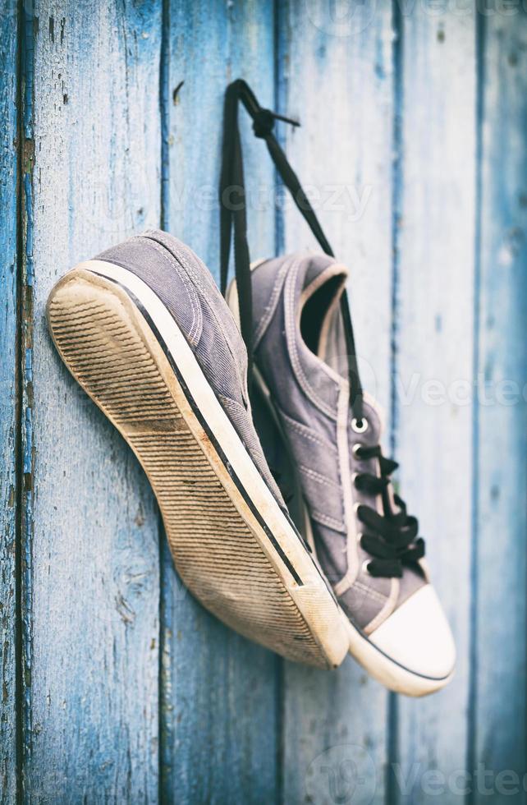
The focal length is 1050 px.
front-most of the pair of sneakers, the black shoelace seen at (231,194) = pair of sneakers
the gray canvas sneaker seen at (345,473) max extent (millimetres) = 265
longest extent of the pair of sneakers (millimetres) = 292
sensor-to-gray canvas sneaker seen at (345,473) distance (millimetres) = 610
